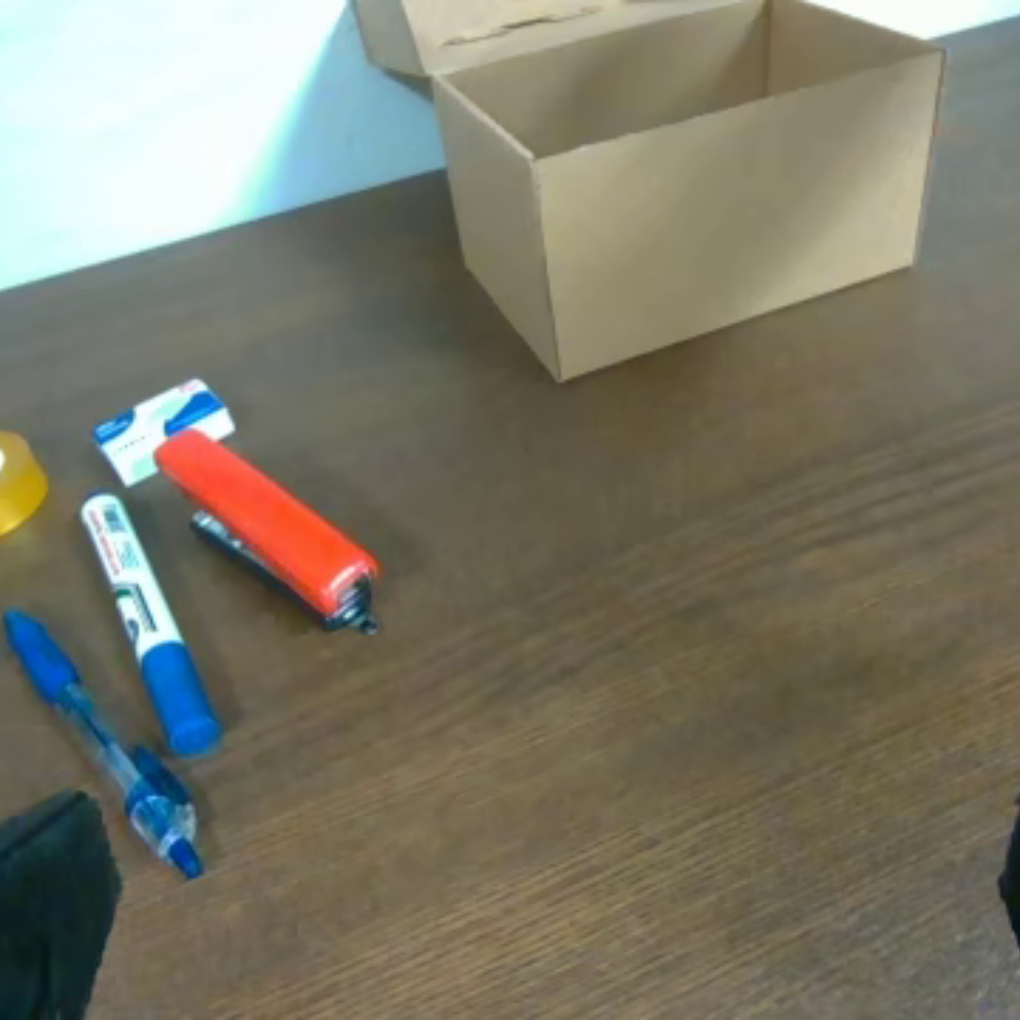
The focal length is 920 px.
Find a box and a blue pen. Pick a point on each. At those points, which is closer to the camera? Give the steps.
Box: pixel (692, 137), depth ≈ 36.4 cm
Blue pen: pixel (157, 803), depth ≈ 26.2 cm
Depths: 26.2 < 36.4
Closer to the camera: blue pen
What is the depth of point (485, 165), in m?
0.397
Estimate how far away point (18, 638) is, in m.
0.315
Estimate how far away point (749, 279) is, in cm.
41.5
